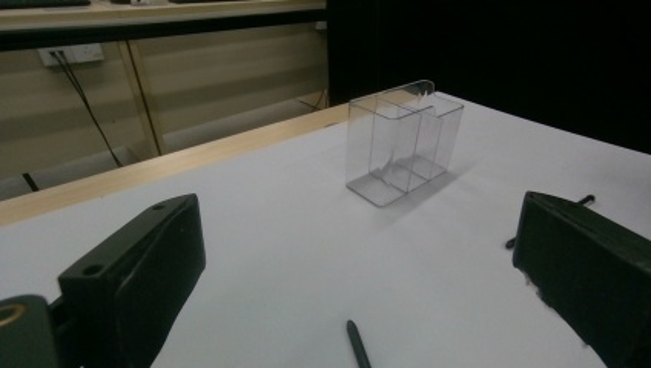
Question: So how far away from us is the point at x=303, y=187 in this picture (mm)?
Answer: Depth: 379 millimeters.

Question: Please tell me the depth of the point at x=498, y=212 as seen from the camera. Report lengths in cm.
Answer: That's 34.8 centimeters.

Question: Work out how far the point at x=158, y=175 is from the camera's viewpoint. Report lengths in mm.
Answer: The depth is 431 millimeters.

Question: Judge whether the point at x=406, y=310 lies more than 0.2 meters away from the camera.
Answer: Yes

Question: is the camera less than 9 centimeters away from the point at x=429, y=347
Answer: No

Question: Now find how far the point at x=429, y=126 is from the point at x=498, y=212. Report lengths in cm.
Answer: I'd say 11.7 centimeters.

